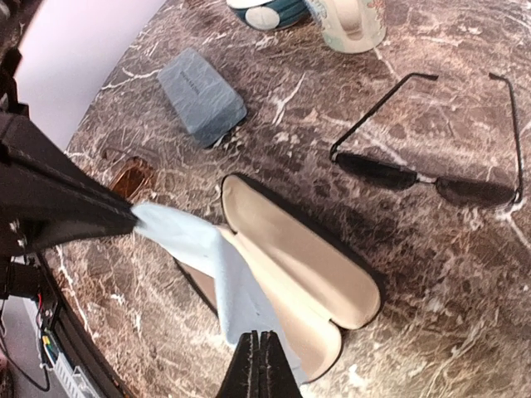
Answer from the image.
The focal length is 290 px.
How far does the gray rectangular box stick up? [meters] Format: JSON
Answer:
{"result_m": 0.035}
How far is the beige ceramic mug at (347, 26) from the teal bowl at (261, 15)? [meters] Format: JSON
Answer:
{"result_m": 0.110}
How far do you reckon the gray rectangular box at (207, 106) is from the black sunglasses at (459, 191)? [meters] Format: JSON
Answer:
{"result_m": 0.252}
